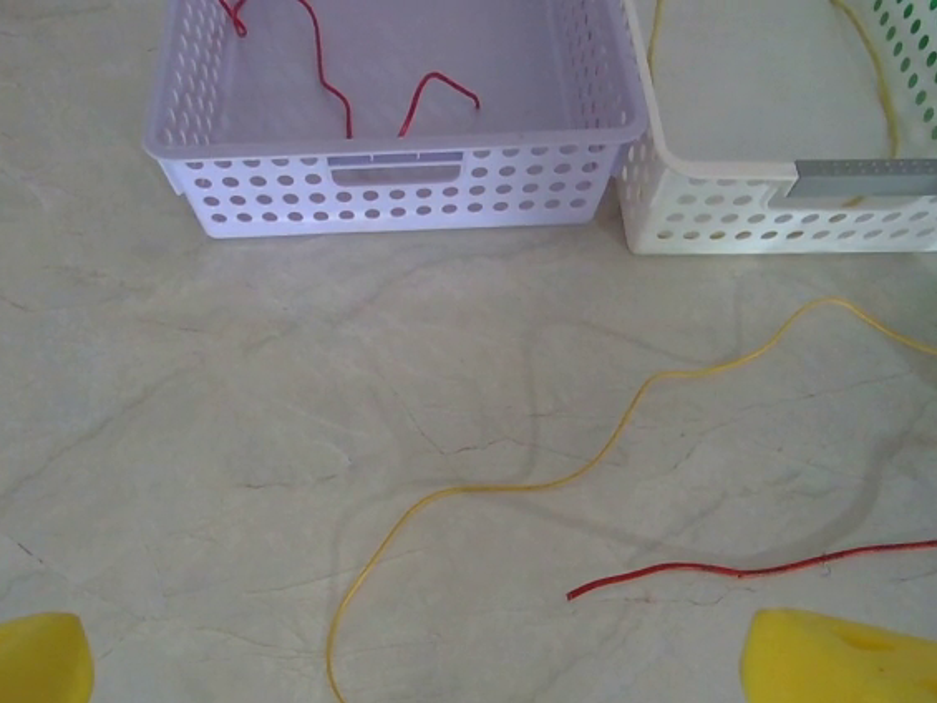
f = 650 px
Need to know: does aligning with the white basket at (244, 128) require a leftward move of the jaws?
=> Yes.
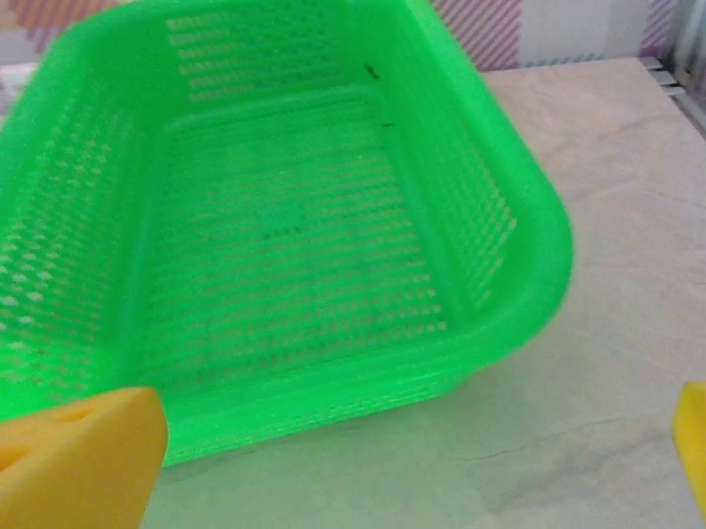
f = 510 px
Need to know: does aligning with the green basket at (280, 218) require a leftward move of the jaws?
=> Yes.
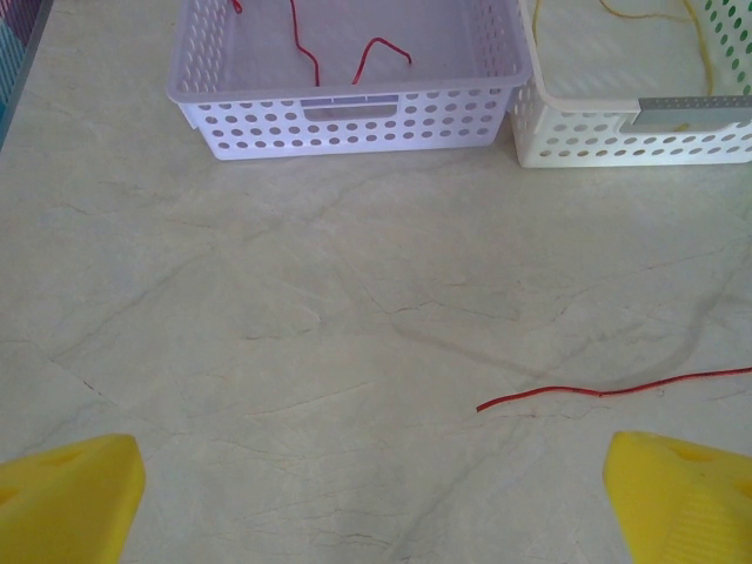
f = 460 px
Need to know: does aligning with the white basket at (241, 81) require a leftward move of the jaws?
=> Yes.
